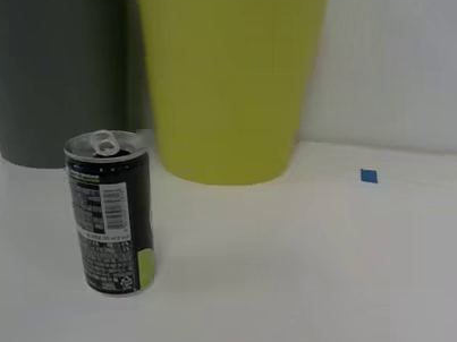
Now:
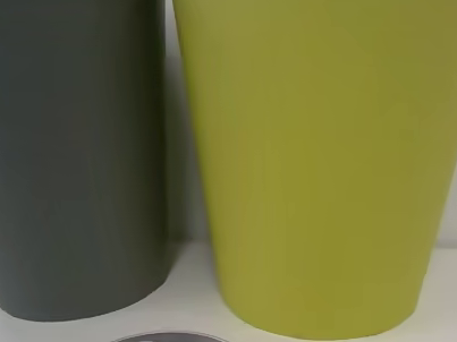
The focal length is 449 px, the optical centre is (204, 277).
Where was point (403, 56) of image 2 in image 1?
[259, 4]
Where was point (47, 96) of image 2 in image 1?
[46, 7]
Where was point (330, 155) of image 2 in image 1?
[220, 62]
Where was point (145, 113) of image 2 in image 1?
[111, 24]
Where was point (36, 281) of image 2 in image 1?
[33, 138]
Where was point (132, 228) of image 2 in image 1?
[100, 105]
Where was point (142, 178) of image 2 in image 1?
[107, 70]
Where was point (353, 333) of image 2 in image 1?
[237, 182]
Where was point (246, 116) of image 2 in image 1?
[172, 33]
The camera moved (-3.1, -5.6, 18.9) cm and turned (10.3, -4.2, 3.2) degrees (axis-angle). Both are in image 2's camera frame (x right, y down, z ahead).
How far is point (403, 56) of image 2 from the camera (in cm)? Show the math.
Same point in image 1: (259, 4)
Lens distortion: too large to triangulate
Estimated depth ≈ 21.1 cm
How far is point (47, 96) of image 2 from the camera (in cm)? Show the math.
Same point in image 1: (46, 7)
Lens distortion: too large to triangulate
Estimated depth ≈ 26.6 cm
